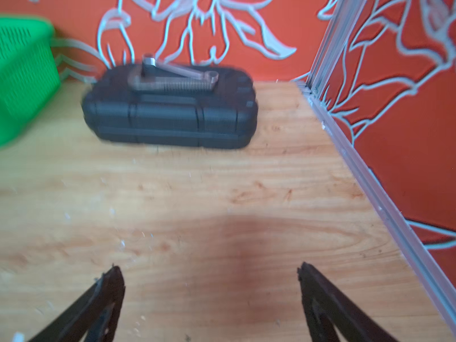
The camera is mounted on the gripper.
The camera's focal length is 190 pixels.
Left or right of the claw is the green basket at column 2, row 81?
left
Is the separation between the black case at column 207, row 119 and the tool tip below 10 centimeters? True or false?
false
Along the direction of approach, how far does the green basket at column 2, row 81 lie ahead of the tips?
22 centimeters
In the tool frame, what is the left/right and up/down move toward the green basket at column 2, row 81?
28 centimeters to the left, then 7 centimeters up
